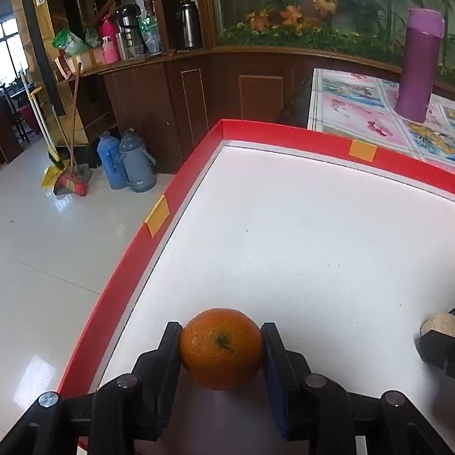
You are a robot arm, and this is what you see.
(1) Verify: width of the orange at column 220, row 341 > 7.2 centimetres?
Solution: No
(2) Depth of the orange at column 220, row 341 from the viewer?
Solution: Around 9.9 centimetres
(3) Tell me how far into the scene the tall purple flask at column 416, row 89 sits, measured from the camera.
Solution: Around 30.5 centimetres
